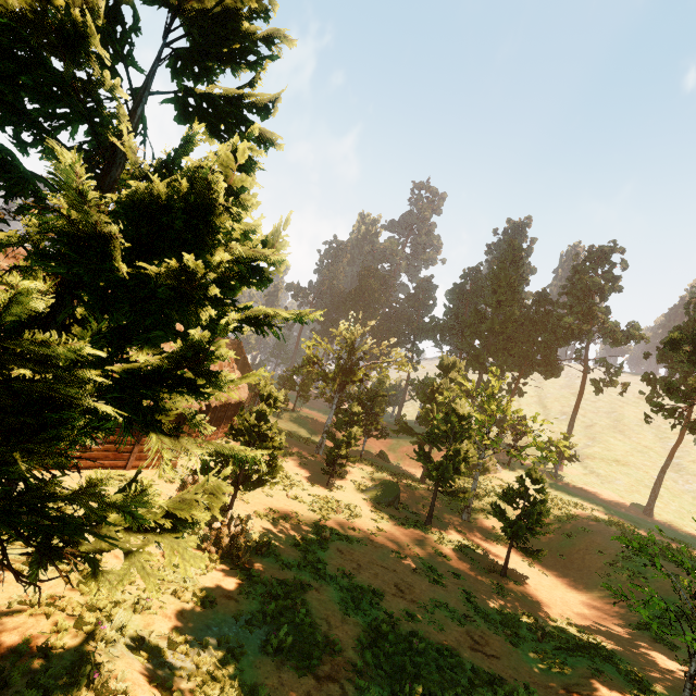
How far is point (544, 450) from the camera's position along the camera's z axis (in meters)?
26.5

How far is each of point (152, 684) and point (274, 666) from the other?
3112 mm

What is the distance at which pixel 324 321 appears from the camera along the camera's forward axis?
73.4 m

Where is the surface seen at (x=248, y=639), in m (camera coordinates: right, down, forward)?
(-2.56, 7.51, 8.95)

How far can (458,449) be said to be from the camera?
22.8 metres

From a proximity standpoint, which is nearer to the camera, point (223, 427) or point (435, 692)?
point (435, 692)

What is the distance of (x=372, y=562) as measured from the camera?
15680 mm

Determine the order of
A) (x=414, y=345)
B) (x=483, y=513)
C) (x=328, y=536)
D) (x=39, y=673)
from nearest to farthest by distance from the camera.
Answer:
(x=39, y=673) → (x=328, y=536) → (x=483, y=513) → (x=414, y=345)

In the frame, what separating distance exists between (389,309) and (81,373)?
7022 centimetres

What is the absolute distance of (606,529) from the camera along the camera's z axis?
26.0 m

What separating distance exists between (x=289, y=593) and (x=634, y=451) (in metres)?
63.0

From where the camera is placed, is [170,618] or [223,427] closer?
[170,618]

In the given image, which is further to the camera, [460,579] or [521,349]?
[521,349]

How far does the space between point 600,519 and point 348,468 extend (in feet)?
68.4

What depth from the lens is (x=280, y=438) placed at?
15.4 metres

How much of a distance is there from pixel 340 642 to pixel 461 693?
3.55 metres

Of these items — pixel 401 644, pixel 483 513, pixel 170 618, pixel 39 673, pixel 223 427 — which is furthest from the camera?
pixel 483 513

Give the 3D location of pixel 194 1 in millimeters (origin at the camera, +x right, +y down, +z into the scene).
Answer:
(-1865, -4199, 4219)

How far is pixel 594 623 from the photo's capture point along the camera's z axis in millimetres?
16766

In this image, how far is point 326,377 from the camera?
34.2 m

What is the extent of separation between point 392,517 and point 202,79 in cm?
2370

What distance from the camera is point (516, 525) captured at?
722 inches

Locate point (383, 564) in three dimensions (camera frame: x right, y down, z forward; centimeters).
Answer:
(161, 986, 1581)
